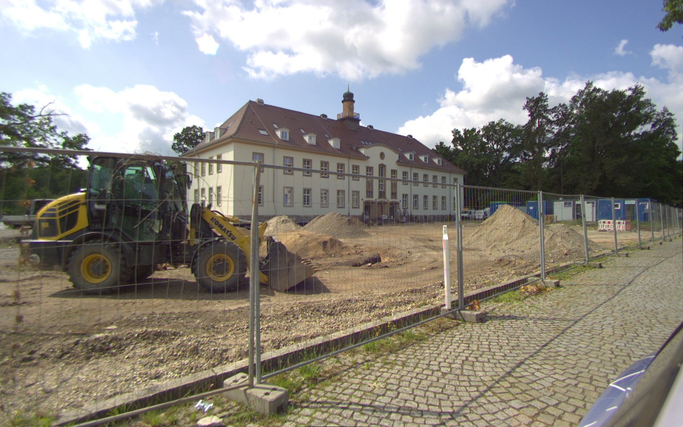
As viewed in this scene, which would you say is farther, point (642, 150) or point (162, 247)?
point (642, 150)

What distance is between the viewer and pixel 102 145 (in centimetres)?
242

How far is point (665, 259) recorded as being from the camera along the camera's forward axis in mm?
10868

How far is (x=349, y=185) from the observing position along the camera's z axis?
2026 inches

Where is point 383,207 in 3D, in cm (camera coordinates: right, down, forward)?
(756, -21, 5704)

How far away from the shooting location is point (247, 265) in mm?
6778

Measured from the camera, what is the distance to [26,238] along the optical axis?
641 centimetres

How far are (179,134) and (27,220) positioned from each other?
78.1 meters

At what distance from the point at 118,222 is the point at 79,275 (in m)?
1.09

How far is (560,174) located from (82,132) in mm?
76634

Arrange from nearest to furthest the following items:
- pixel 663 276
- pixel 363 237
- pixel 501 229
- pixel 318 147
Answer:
pixel 663 276 → pixel 501 229 → pixel 363 237 → pixel 318 147

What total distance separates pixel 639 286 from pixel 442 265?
508 centimetres

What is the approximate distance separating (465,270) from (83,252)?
29.6ft

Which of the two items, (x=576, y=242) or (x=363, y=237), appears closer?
(x=576, y=242)

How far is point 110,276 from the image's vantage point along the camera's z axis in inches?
252

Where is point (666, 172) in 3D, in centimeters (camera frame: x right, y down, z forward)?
(6775, -736, 7272)

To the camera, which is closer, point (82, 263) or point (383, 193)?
point (82, 263)

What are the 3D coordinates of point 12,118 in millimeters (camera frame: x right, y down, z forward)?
(-46260, -12455, 50342)

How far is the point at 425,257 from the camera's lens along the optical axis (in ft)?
46.5

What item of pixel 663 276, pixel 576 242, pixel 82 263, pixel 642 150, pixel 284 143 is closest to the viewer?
pixel 82 263

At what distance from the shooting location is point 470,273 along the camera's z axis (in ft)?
32.0

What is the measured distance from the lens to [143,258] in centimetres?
662

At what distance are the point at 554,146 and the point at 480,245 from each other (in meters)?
63.3
